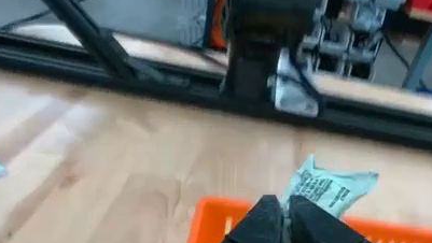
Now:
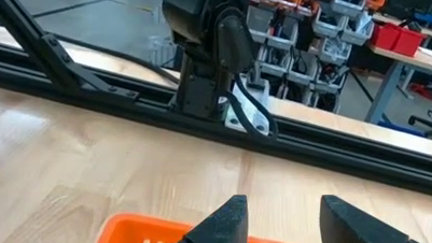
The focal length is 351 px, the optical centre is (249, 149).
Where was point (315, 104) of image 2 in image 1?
[348, 73]
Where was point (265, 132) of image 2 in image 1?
[314, 111]
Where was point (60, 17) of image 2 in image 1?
[91, 4]
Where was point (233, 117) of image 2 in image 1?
[282, 98]
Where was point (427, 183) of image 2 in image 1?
out of view
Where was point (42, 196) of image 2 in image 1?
[121, 182]
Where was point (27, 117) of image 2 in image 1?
[93, 110]
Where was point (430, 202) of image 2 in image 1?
out of view
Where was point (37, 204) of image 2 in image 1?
[118, 190]
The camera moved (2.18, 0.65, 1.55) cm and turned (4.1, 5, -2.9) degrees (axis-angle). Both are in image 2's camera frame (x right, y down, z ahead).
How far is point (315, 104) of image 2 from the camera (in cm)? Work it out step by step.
In image 1: (348, 73)
Lens distortion: small
With the camera's turn undone = (348, 73) rotated by (-4.1, -5, 2.9) degrees = (318, 104)
Shift in x = 318 − 315 = 3 px, too small to triangulate
Estimated depth ≈ 204.1 cm
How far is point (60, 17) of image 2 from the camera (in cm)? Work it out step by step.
In image 1: (91, 4)
Lens distortion: small
With the camera's turn undone = (91, 4) rotated by (-4.1, -5, 2.9) degrees = (65, 18)
Shift in x = 65 − 60 = 5 px, too small to triangulate
Estimated depth ≈ 293.8 cm
